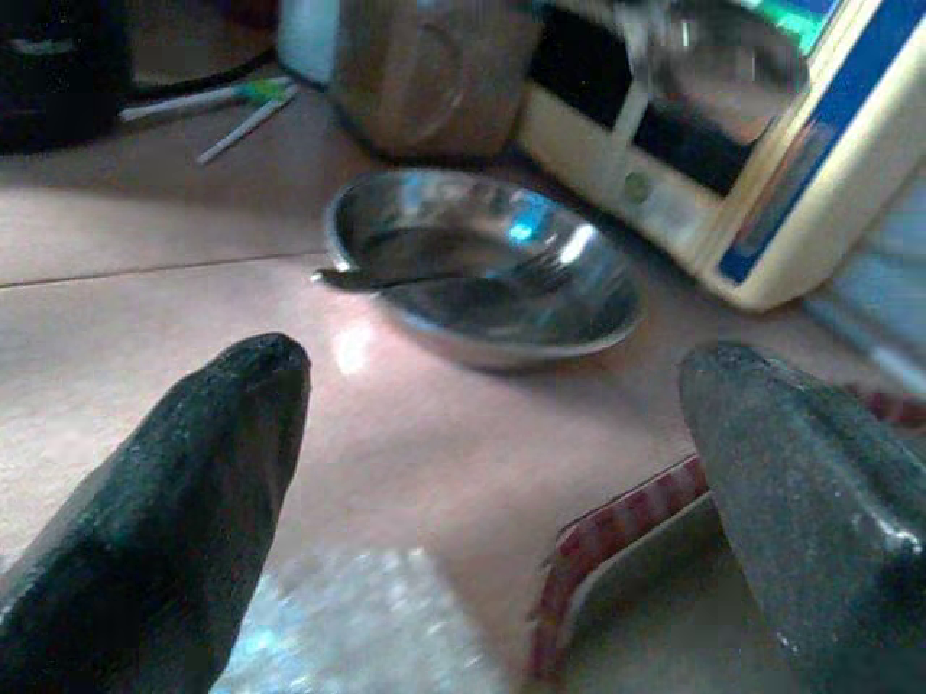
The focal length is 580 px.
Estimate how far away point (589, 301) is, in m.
0.304
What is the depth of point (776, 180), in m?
0.289
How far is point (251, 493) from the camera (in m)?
0.073
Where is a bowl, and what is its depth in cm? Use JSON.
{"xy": [402, 220], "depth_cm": 31.3}
